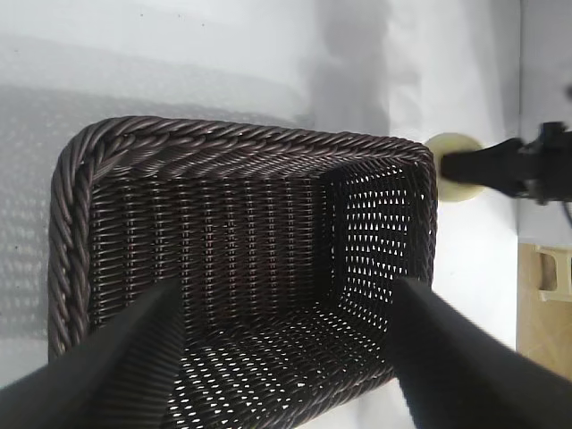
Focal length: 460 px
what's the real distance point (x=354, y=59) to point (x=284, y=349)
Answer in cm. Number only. 28.9
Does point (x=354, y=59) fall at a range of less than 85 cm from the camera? yes
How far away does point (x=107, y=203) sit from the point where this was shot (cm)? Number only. 29.8
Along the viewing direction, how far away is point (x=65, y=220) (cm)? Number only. 19.8
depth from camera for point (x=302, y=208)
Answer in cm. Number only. 40.1
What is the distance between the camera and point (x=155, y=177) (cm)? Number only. 31.7
